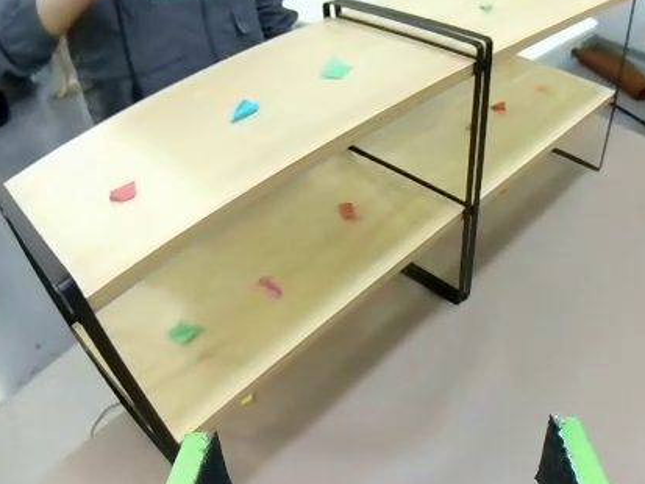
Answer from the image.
Depth ordering question: the surface at (152, 241) in front of the shelves at (277, 133) relative to the camera? Answer: Yes
I'm trying to tell which is farther from the camera, the surface at (375, 88) or the surface at (523, 245). Answer: surface at (523, 245)
Please verify whether the lens is less than 30 cm from the surface at (328, 114). Answer: No
How much farther than the surface at (231, 225) is the surface at (167, 28) from the camera? Report lengths in centimetres. No need to be exact. Answer: 25
Estimate how far the surface at (297, 7) lies from the surface at (167, 28) in the physical scene. Report lengths in centimetres. No need to be exact. Answer: 86
distance camera the surface at (297, 7)
Report lengths in centimetres. No need to be exact. Answer: 164
Calculate the distance from the surface at (328, 114) to the shelves at (277, 133). Report lengths in centimetres. No need to be exact. Answer: 5
